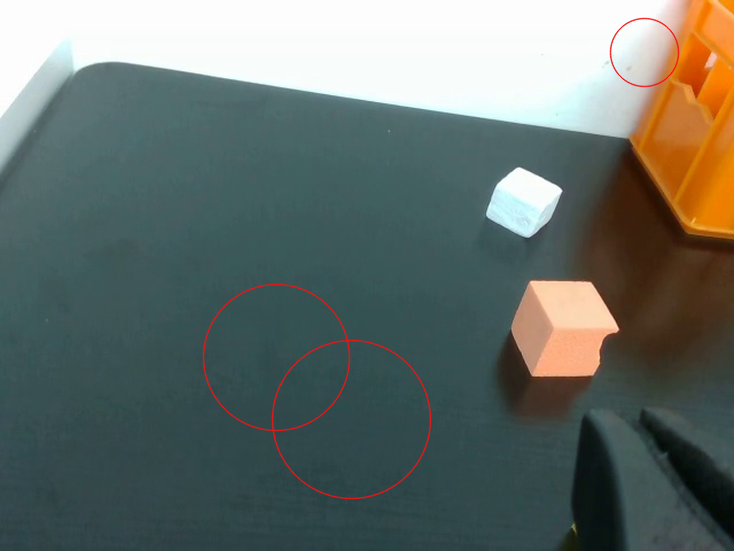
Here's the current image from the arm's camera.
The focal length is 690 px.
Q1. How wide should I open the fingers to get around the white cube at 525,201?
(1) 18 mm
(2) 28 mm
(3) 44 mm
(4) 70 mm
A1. (3)

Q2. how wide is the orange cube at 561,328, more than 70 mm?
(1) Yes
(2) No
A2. (2)

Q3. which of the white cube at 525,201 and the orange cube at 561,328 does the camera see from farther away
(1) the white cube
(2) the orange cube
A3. (1)

